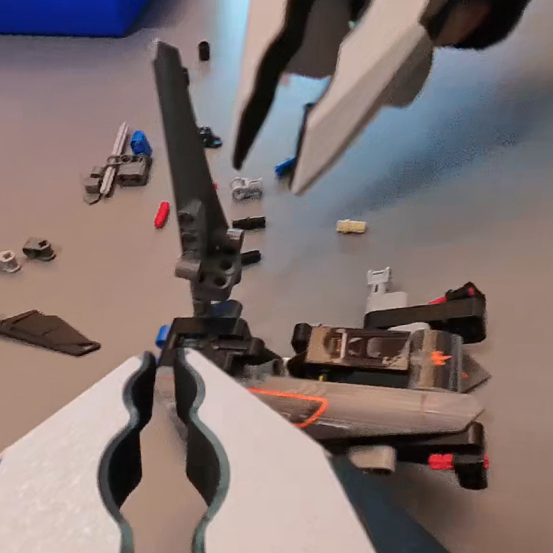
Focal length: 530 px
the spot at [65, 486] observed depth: 8 cm
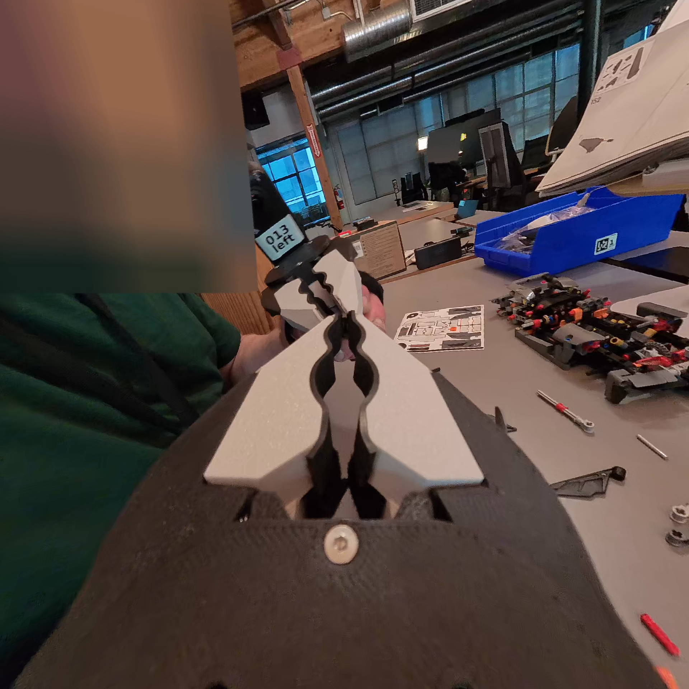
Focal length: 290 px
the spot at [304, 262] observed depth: 25 cm
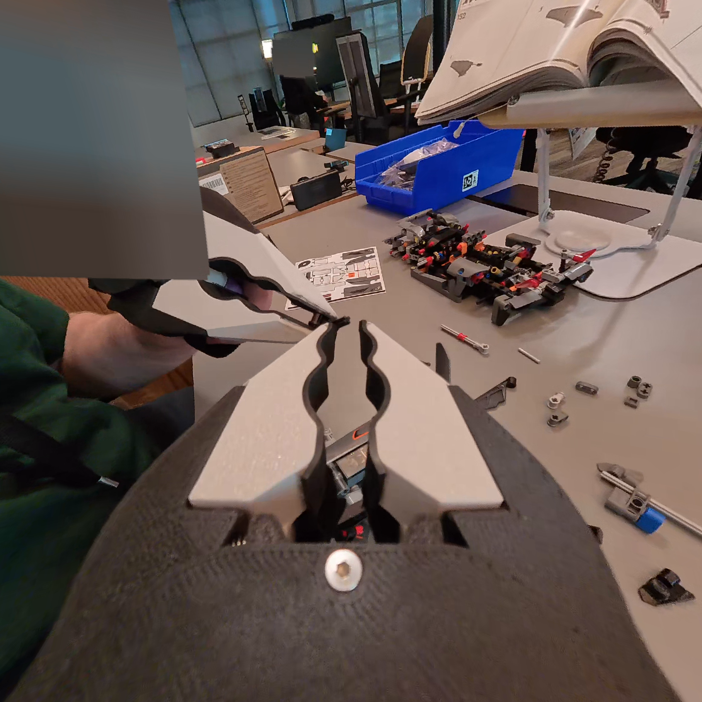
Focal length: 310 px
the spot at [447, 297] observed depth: 41 cm
